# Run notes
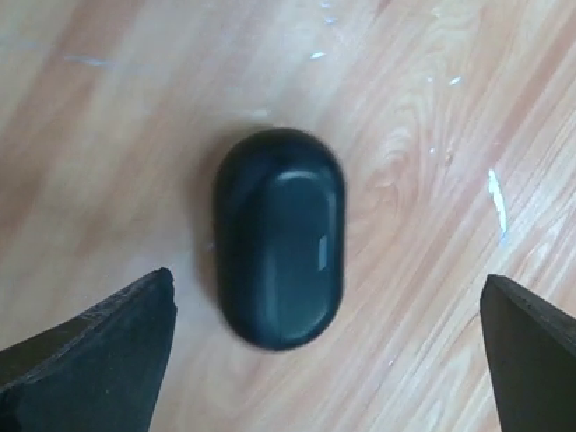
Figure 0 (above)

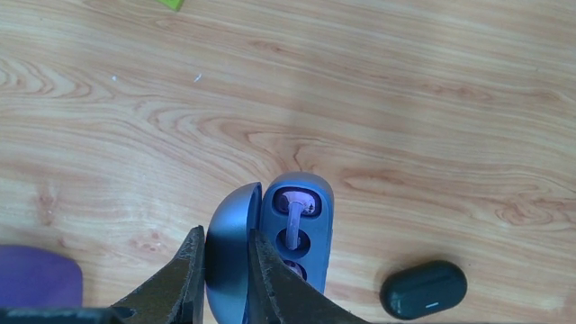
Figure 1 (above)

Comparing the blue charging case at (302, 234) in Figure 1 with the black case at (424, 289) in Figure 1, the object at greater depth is the black case.
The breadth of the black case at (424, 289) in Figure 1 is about 38 mm.
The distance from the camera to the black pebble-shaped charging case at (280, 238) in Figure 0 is 165 mm.
